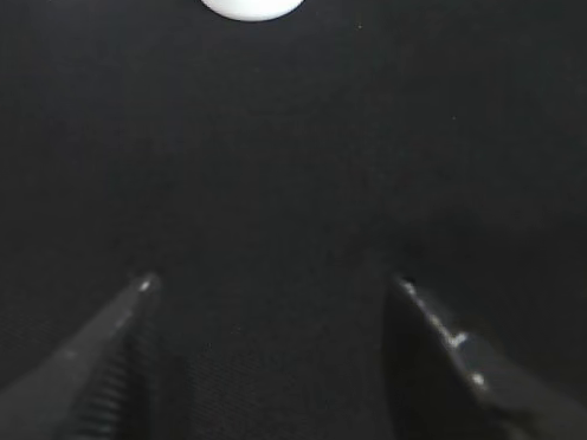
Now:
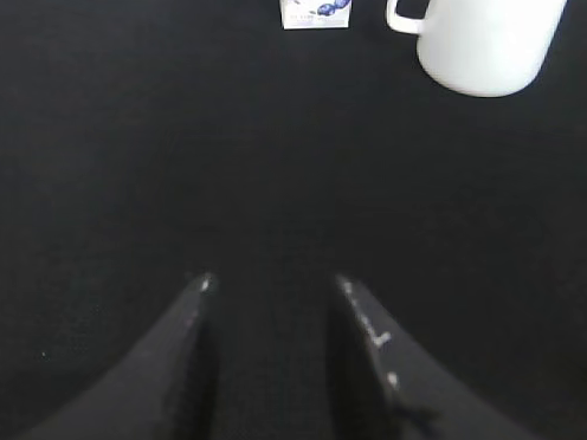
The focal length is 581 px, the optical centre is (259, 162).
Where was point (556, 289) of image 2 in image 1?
[373, 184]
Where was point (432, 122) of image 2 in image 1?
[228, 57]
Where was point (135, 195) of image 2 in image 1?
out of view
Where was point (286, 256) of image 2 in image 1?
[118, 238]
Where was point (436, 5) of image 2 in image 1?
out of view
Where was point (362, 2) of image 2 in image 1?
out of view
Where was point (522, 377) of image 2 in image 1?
[364, 275]
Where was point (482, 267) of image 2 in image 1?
[306, 186]
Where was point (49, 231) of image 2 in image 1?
out of view
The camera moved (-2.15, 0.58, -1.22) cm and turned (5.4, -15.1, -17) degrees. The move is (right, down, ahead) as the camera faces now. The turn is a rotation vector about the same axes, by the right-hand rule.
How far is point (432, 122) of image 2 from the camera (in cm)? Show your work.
Match in image 1: (228, 57)
Lens distortion: small
With the camera's turn undone = (228, 57) rotated by (-5.4, 15.1, 17) degrees = (405, 129)
Shift in x = 405 - 432 = -27 px
Pixels from centre = 405 - 259 = 146 px
Depth = (focal length * move right - pixels from centre * move ahead) / shift = (581 * (-2.15) - 146 * (-1.22)) / (-27) = (-1249.15 - (-178.12)) / (-27) = -1071.03 / (-27) = 39.7 cm
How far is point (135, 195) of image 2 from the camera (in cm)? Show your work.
Match in image 1: out of view, so can't triangulate
Depth ~ 35.5 cm
